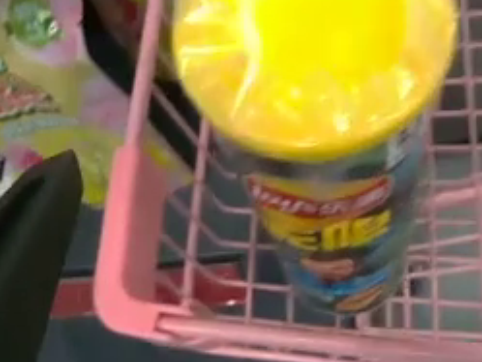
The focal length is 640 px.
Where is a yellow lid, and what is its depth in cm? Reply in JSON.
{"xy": [316, 4], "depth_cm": 15.3}
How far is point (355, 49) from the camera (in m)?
0.148
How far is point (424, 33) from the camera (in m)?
0.149
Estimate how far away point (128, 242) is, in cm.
25.3
